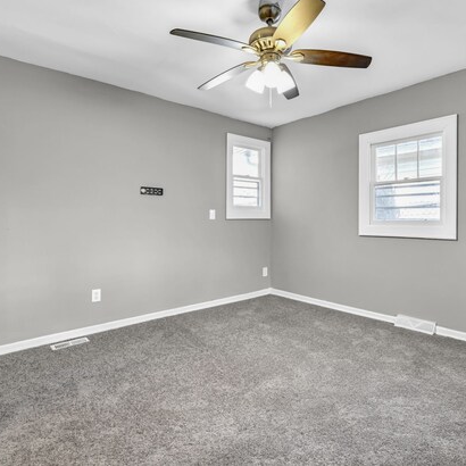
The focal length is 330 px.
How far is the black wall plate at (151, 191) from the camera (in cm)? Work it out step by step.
Endpoints: (139, 190), (163, 192)
Real size ≈ 27.4 cm
Size in pixels = √((163 - 139)² + (192 - 190)²) = 24 px
Depth = focal length × real size / size in pixels = 330 × 27.4 / 24 = 376.8 cm
